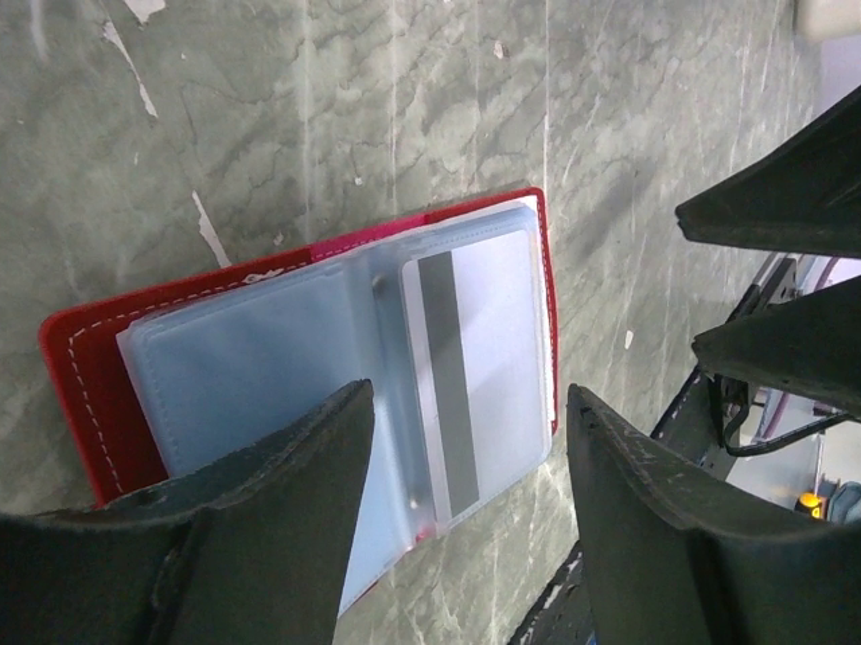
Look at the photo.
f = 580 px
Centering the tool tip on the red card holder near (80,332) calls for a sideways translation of 70 mm left.
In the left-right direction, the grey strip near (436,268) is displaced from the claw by 10 mm left.
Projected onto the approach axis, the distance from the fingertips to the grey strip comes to 37 mm.
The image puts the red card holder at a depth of 107 mm.
